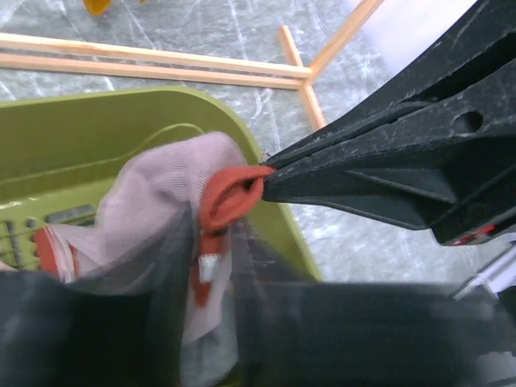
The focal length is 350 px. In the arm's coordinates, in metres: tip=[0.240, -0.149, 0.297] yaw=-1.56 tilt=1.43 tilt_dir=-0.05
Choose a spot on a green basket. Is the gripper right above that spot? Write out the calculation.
Green basket: pixel (25, 165)
Where the gripper would land: (212, 214)
Error right in the picture ≈ -0.118 m
Error up in the picture ≈ 0.112 m
Picture right, in the arm's axes = (cos(yaw), sin(yaw)) = (cos(-1.56), sin(-1.56)) = (0.011, -1.000)
Picture up, in the arm's axes = (-sin(yaw), cos(yaw)) = (1.000, 0.011)
Move = error right × picture right + error up × picture up = -0.118 × (0.011, -1.000) + 0.112 × (1.000, 0.011) = (0.111, 0.119) m
Target = tip + move = (0.240, -0.149) + (0.111, 0.119) = (0.351, -0.030) m
Length of the move = √(0.111² + 0.119²) = 0.163 m
Lined up (within 0.02 m)? 0.163 ≥ 0.02, so no
